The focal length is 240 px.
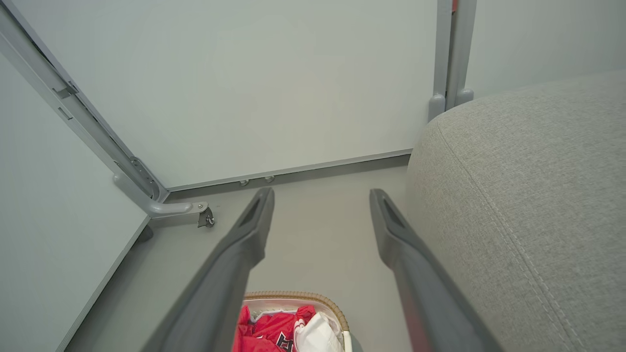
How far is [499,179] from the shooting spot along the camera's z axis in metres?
0.239

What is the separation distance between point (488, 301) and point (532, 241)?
6.3cm

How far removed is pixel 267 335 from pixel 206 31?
60.7cm

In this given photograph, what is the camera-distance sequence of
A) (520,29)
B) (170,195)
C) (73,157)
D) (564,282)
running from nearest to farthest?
(564,282) < (520,29) < (73,157) < (170,195)

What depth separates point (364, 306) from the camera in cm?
47.4

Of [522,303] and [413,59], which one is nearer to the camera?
[522,303]

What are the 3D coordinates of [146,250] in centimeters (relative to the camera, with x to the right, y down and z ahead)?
(-52.6, 23.8, 74.9)

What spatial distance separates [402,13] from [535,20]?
276 mm

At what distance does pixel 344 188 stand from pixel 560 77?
589mm

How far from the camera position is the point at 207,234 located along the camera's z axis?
0.733 meters

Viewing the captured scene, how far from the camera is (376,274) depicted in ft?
1.693

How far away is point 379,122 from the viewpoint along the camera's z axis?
0.646m

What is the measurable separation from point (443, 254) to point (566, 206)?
0.126 metres

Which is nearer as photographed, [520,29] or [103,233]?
[520,29]

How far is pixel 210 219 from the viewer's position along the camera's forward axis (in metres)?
0.742

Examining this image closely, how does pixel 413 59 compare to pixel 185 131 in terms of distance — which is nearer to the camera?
pixel 413 59

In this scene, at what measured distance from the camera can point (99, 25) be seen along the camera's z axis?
50.5cm

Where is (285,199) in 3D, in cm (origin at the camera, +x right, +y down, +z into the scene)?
(-8.6, 7.7, 76.5)

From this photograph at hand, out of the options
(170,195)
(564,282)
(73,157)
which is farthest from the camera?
(170,195)

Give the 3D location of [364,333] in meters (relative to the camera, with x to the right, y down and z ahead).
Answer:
(0.096, 0.292, 0.438)

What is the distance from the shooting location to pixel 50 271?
1.594 ft

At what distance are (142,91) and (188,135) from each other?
155 mm

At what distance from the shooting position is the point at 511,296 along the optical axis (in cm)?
18.5
